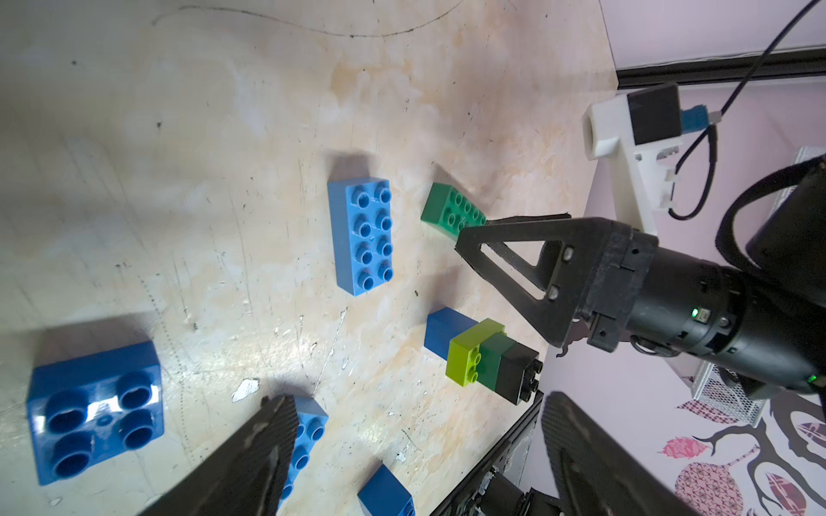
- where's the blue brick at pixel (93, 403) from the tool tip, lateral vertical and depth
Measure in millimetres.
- left: 109 millimetres, up: 0 millimetres and forward: 2 millimetres
